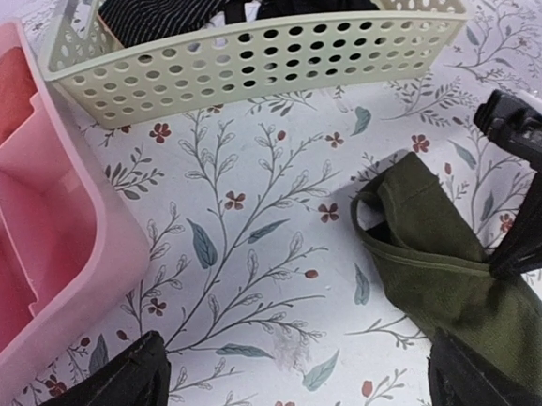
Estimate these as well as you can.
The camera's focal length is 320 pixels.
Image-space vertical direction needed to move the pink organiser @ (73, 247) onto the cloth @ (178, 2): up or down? up
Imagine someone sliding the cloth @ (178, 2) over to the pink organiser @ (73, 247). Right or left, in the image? left
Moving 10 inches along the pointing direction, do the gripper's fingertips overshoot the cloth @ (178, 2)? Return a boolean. true
